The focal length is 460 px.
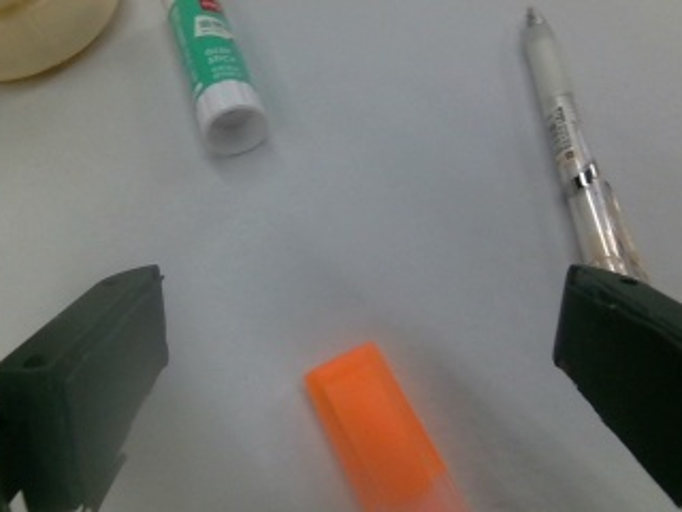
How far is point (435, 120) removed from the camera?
185 millimetres

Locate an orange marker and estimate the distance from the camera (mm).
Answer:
(380, 434), 122 mm

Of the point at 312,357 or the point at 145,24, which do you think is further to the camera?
the point at 145,24

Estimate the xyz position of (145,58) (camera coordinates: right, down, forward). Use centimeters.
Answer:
(-9.1, -9.2, 21.2)

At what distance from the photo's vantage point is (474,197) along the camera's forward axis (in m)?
0.169

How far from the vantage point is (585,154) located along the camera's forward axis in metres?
0.162

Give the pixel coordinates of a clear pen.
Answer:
(572,150)

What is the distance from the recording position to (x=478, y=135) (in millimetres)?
180

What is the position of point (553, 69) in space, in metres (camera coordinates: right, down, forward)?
(0.081, -0.072, 0.181)

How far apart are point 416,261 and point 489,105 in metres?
0.075

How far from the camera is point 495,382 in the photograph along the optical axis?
0.141m

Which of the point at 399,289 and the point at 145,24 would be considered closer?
the point at 399,289

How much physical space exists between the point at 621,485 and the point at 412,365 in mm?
63

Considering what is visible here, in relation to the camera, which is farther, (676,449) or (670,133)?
(670,133)

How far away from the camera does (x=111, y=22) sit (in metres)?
0.225

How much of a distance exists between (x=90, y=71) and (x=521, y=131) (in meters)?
0.192

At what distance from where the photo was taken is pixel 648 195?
6.50 inches

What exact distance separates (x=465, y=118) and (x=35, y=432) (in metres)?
0.172

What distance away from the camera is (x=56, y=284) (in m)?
0.164
